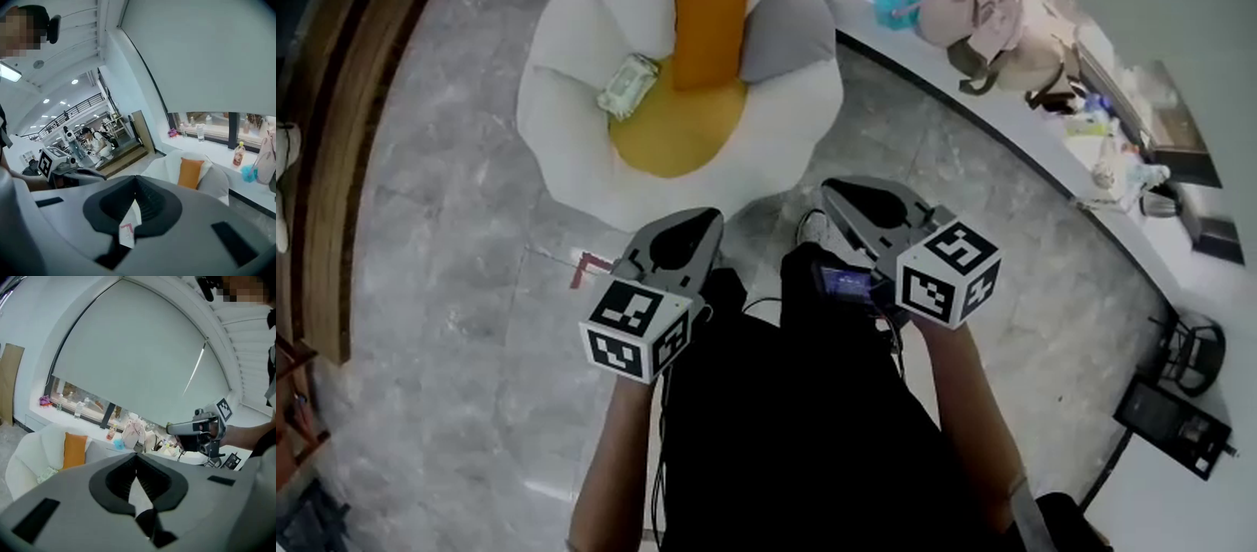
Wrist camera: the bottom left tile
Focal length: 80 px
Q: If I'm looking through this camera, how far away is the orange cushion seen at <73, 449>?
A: About 52.7 cm
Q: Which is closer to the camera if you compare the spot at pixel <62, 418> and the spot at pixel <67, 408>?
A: The spot at pixel <62, 418>
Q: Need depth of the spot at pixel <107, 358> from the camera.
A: About 78.7 cm
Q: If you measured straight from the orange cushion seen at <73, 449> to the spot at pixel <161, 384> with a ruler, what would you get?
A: About 116.4 cm
